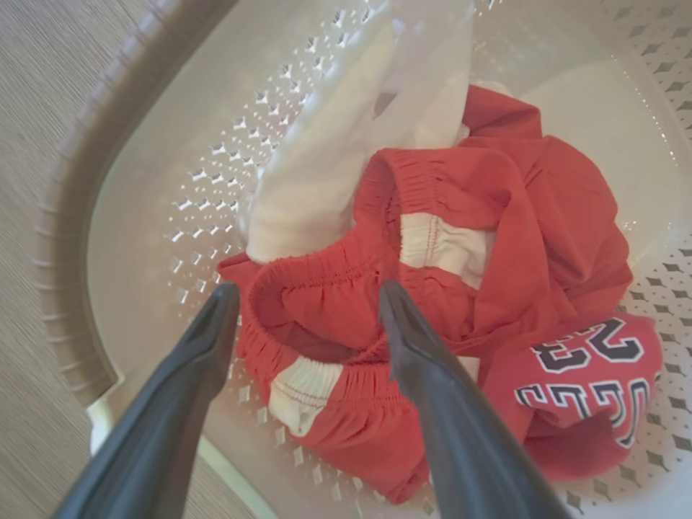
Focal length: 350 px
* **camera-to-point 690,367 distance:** 6.9 inches
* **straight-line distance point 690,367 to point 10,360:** 18.5 inches
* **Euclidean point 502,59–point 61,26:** 11.6 inches
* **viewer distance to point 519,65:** 7.9 inches
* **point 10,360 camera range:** 10.9 inches
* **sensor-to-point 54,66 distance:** 8.9 inches
